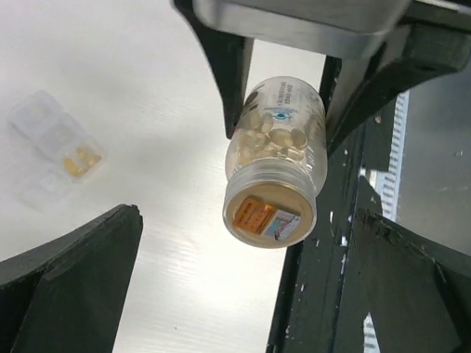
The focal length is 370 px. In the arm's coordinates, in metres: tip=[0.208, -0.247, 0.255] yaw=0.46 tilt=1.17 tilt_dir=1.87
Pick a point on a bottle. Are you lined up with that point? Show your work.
Bottle: pixel (276, 157)
Where the gripper would land, going straight down: (242, 214)
Error right in the picture ≈ 0.013 m
Error up in the picture ≈ 0.025 m
Picture right, in the arm's axes = (cos(yaw), sin(yaw)) = (cos(0.46), sin(0.46)) = (0.896, 0.444)
Picture up, in the arm's axes = (-sin(yaw), cos(yaw)) = (-0.444, 0.896)
Move = error right · picture right + error up · picture up = 0.013 · (0.896, 0.444) + 0.025 · (-0.444, 0.896) = (0.001, 0.028) m
New position = tip + move = (0.208, -0.247) + (0.001, 0.028) = (0.209, -0.219) m
Length of the move = √(0.001² + 0.028²) = 0.028 m
Lined up (within 0.02 m)? 0.028 ≥ 0.02, so no
